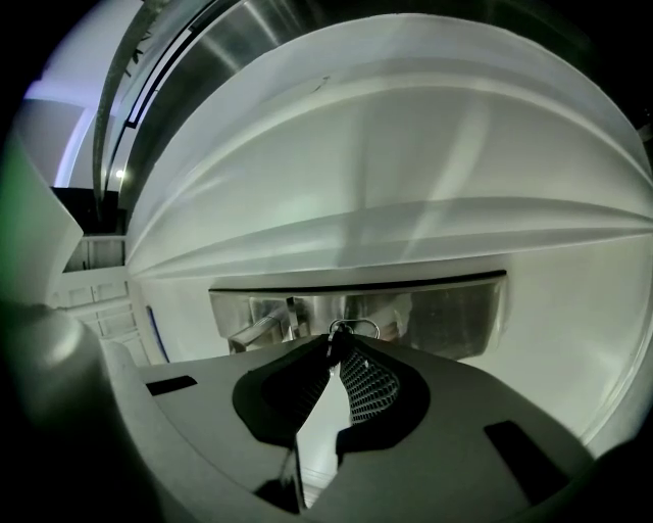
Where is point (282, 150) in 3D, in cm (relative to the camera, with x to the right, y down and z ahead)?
(-3.0, -7.0, 8.4)

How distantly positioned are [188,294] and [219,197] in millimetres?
229

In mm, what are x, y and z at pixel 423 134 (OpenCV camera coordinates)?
(51, -68, 62)

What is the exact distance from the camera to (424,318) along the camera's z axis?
0.329 feet

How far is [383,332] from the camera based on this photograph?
111 mm

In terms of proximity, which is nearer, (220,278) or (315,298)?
(315,298)

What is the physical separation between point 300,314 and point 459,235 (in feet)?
0.425

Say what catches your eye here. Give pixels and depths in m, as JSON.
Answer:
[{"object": "lock plate", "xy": [454, 315], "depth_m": 0.092}]

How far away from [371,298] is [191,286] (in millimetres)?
285

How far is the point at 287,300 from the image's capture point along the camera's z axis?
13.2cm

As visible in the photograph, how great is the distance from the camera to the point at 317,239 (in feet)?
0.311

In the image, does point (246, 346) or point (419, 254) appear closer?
point (419, 254)

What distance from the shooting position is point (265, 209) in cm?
9.9

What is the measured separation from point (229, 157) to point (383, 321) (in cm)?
17.3

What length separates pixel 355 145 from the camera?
2.91 inches

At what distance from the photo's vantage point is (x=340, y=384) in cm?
13.8

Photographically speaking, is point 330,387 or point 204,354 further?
point 204,354

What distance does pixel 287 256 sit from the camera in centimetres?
10.4
